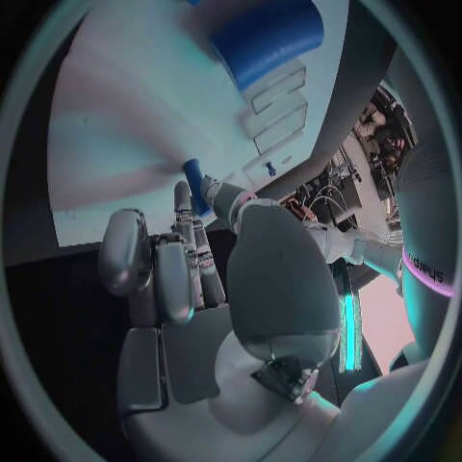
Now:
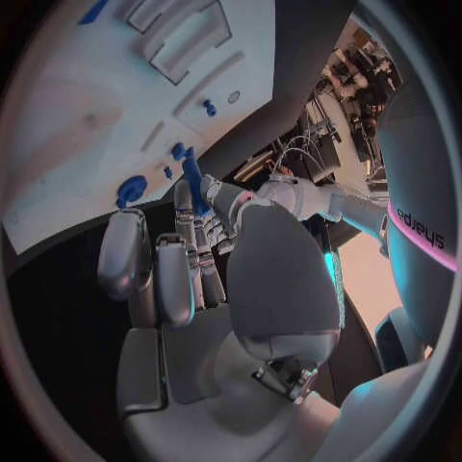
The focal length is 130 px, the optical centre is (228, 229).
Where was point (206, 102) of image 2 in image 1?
[268, 164]
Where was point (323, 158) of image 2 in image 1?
[346, 200]
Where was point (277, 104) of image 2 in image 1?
[312, 160]
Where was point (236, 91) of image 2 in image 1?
[289, 156]
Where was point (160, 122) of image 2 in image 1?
[232, 174]
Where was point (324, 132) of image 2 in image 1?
[346, 173]
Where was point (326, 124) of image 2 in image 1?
[348, 166]
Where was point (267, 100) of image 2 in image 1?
[306, 158]
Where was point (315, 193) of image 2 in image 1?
[340, 239]
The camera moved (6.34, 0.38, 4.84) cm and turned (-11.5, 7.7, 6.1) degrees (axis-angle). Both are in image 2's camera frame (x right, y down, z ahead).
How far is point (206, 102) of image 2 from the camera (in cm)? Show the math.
Match in image 1: (268, 164)
Lens distortion: too large to triangulate
Estimated depth: about 15.2 cm
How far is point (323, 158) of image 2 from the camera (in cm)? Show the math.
Match in image 1: (346, 200)
Lens distortion: too large to triangulate
Estimated depth: about 114.9 cm
